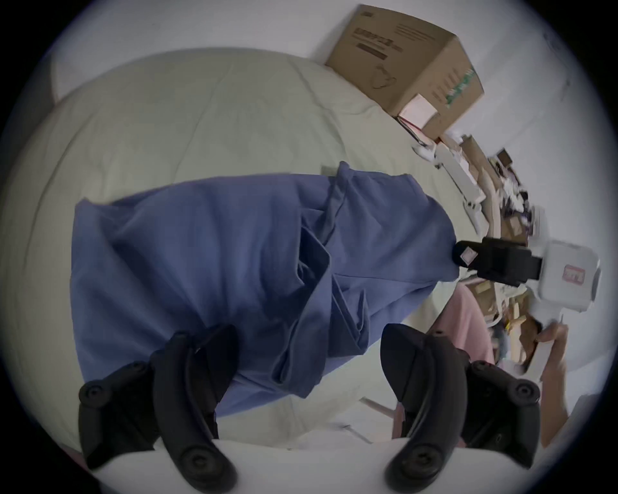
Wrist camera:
Please report the distance between the lens and the spot at (397,142). Report lengths in millimetres.
351 millimeters.
Work out which of the spot at (320,143) and the spot at (348,118) is closer to the camera.
The spot at (320,143).
Between the spot at (348,118) and the spot at (299,110), how far is it in millimetres?
114 millimeters.
Is the spot at (405,104) less than 400 millimeters from the camera? Yes or no?
No.
Report the point-to-point distance between the spot at (405,104) and the spot at (384,131). Report lengths in millimetres.
419 millimeters.
Measured from the camera, is the spot at (384,131) farther than the spot at (354,153)? Yes or no?
Yes.
is the spot at (299,110) further away than 100 millimeters from cam
Yes or no?
Yes.
